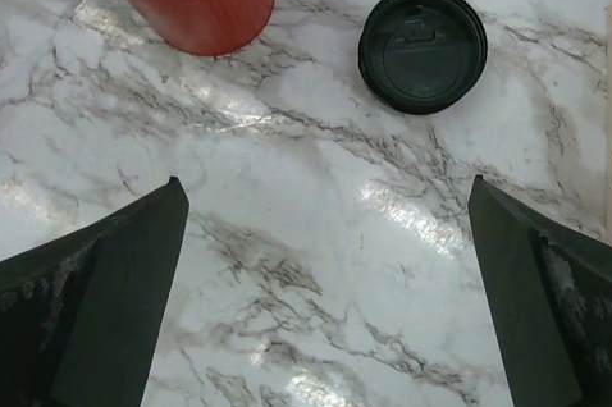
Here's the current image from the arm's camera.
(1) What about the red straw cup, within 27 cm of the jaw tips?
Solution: yes
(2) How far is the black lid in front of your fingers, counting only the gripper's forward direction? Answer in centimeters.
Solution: approx. 21.4 cm
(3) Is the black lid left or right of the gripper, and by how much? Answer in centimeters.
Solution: right: 6.6 cm
